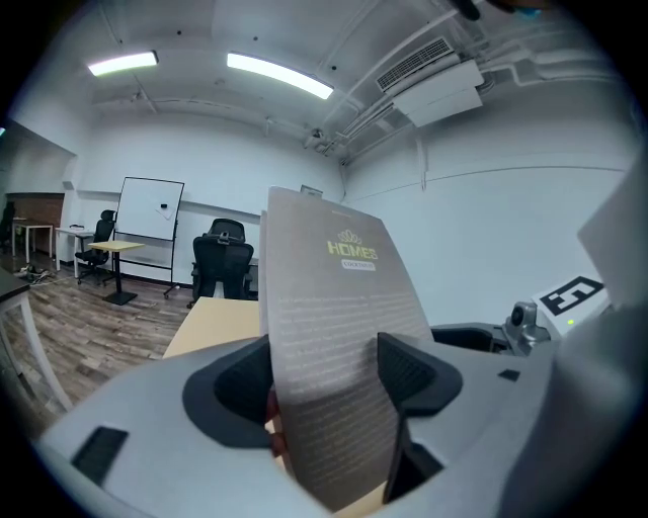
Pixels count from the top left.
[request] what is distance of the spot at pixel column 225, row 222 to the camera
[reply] 1.168 metres
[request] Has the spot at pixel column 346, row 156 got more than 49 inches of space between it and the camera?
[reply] yes
